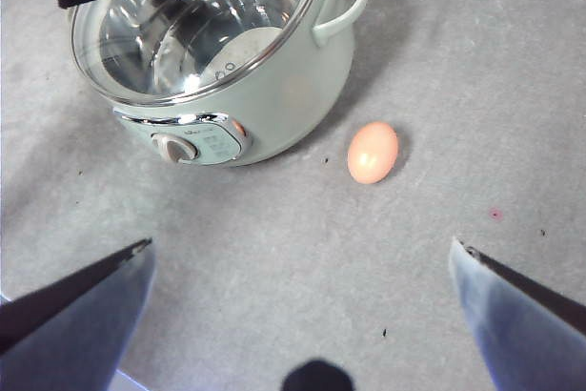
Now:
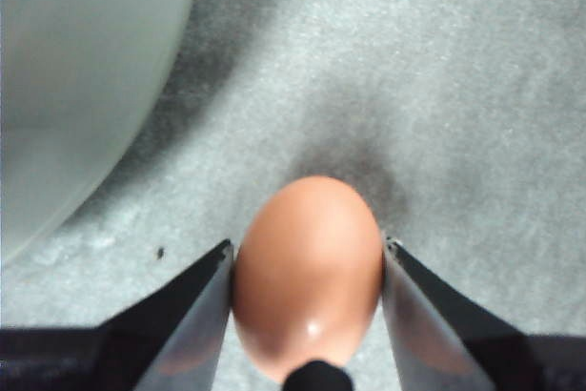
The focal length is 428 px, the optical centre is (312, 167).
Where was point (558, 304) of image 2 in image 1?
[470, 172]
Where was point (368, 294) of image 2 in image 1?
[396, 148]
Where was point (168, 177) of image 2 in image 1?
[330, 135]
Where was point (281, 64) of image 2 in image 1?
[373, 99]
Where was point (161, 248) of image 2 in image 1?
[326, 158]
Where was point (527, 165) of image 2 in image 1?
[459, 127]
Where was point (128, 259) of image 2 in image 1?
[314, 162]
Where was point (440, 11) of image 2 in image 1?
[429, 81]
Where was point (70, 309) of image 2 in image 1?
[291, 179]
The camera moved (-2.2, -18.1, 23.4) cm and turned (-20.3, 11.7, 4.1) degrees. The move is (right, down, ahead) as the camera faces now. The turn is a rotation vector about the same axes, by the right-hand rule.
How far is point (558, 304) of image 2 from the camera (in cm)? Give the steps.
Same point in image 1: (470, 172)
Lens distortion: small
Corrected for the turn = (470, 172) rotated by (20.3, -11.7, -4.1) degrees = (377, 9)
Disparity in y = 9 - 304 = -295 px
Pixels from centre = 9 - 167 = -158 px
Depth = (focal length × move down - pixels from centre × move ahead) / disparity = (428 × (-18.1) - (-158) × 23.4) / (-295) = (-7746.8 - (-3697.2)) / (-295) = -4049.6 / (-295) = 13.7 cm
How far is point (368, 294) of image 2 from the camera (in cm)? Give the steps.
Same point in image 1: (396, 148)
Lens distortion: small
Corrected for the turn = (396, 148) rotated by (20.3, -11.7, -4.1) degrees = (303, -15)
Disparity in y = -15 - 294 = -309 px
Pixels from centre = -15 - 167 = -182 px
Depth = (focal length × move down - pixels from centre × move ahead) / disparity = (428 × (-18.1) - (-182) × 23.4) / (-309) = (-7746.8 - (-4258.8)) / (-309) = -3488 / (-309) = 11.3 cm
